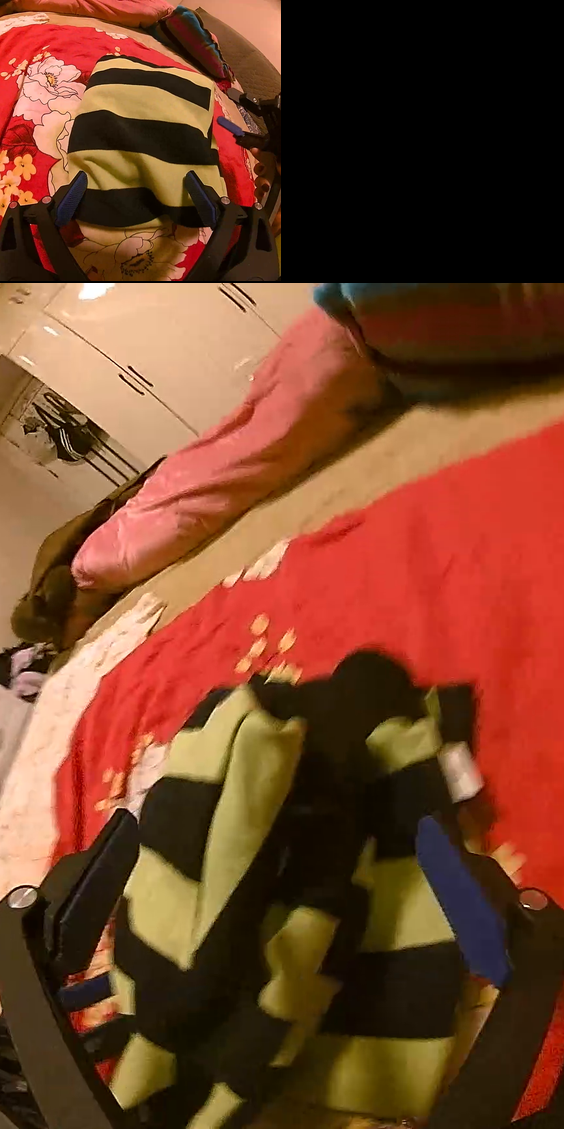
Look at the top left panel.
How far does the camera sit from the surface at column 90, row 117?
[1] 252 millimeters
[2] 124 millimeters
2
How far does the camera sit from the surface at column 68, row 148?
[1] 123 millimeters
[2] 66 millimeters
1
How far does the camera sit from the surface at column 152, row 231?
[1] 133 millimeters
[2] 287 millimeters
1
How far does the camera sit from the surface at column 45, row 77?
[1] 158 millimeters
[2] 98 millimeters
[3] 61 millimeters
1
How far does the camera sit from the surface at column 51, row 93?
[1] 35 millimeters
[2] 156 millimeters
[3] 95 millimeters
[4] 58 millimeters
2
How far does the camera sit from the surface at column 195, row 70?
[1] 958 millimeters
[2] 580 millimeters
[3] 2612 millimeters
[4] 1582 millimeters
2
